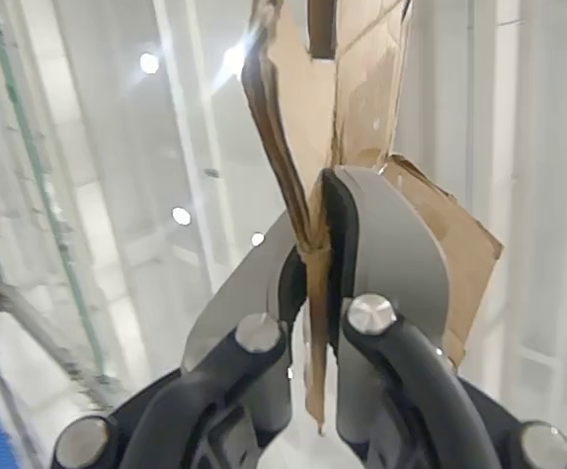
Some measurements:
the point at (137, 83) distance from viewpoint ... 4.77 m
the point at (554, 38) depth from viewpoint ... 3.49 m
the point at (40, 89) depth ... 4.74 m
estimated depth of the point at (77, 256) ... 5.63 m
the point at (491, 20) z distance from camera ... 3.44 m
